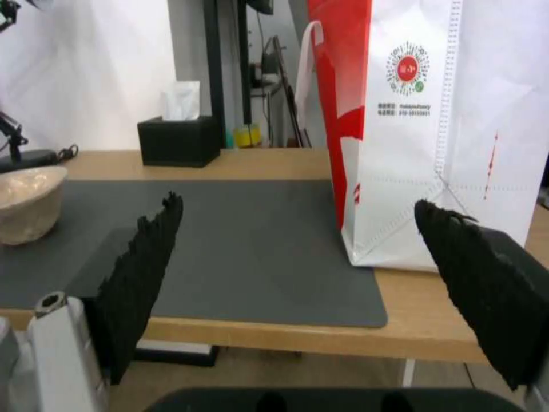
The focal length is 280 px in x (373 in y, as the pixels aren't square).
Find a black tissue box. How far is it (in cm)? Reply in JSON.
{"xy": [189, 143], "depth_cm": 76.9}
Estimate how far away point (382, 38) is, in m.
0.323
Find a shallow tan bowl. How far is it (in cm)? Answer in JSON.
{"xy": [43, 205], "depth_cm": 44.6}
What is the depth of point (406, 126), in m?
0.332
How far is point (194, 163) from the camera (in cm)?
78.1
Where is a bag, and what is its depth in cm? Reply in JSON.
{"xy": [433, 90], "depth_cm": 31.9}
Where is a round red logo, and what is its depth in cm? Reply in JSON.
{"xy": [406, 69], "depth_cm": 32.2}
